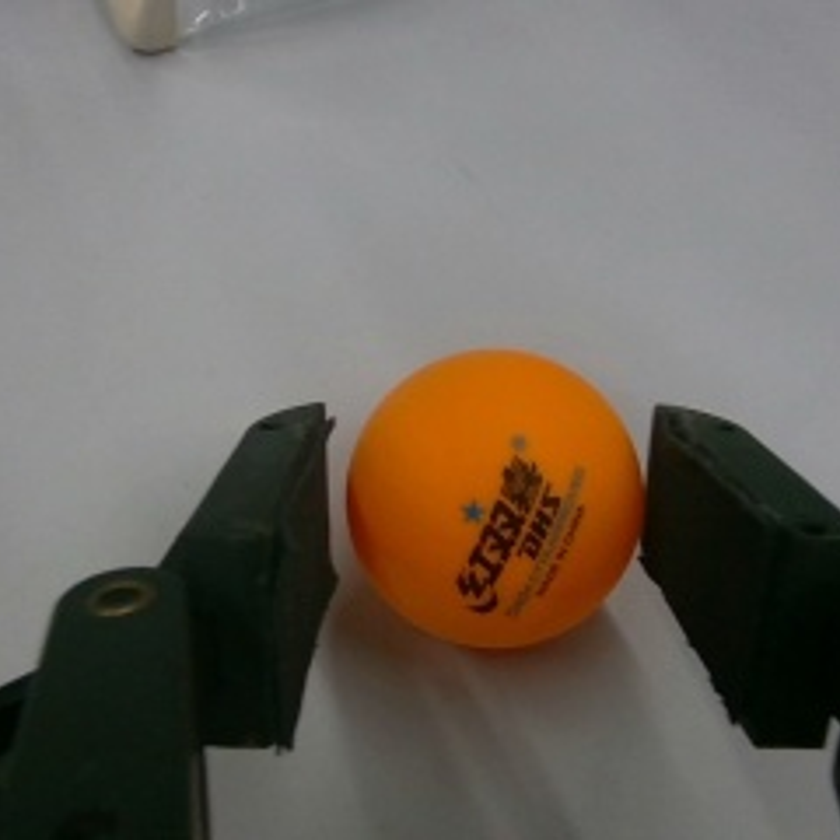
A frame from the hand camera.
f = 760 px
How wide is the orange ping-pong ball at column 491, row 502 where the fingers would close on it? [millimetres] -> about 34 millimetres
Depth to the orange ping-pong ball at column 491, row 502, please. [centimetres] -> about 8.1 centimetres
